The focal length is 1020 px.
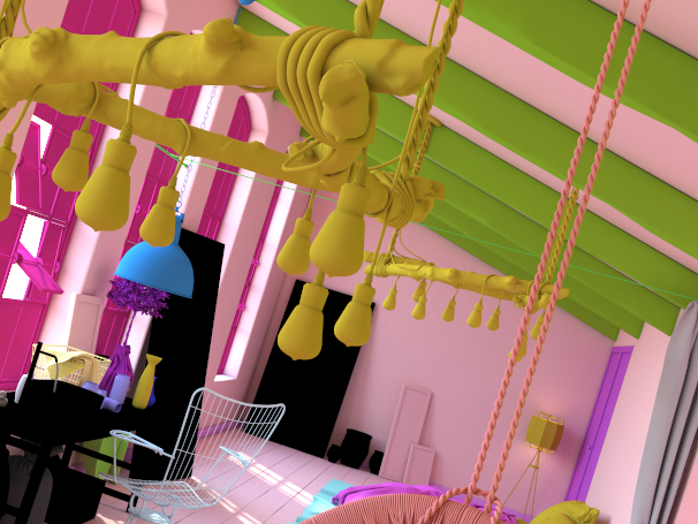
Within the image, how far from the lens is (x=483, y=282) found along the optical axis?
736 centimetres

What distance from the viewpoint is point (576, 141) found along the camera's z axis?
6270mm

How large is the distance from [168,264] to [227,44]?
468 centimetres

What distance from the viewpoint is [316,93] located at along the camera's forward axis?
5.71ft

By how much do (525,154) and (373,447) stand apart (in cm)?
824

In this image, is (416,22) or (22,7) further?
(416,22)

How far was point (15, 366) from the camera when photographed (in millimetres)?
6870

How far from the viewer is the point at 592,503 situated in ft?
37.3

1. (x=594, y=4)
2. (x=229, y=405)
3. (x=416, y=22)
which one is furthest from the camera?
(x=229, y=405)

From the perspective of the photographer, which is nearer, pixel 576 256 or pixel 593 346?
pixel 576 256

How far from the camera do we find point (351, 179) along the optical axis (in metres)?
2.34

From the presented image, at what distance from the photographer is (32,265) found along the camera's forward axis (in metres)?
6.58

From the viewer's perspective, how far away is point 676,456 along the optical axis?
307 inches

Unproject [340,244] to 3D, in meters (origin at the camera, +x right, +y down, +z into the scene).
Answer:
(-0.02, -0.03, 1.87)

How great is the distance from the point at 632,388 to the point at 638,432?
45.7 inches

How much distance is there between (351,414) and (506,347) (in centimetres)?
227

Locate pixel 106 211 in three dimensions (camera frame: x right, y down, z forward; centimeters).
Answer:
(-45, -9, 187)

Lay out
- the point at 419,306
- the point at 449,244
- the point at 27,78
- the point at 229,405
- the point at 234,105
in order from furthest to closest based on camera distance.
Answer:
the point at 449,244 > the point at 229,405 > the point at 234,105 > the point at 419,306 > the point at 27,78

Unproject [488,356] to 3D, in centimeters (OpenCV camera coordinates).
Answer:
(188, 127, 1383)

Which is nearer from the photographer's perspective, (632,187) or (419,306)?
(632,187)

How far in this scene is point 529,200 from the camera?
829 centimetres

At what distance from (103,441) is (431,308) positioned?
6.97m

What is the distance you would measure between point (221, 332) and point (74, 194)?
4720 millimetres
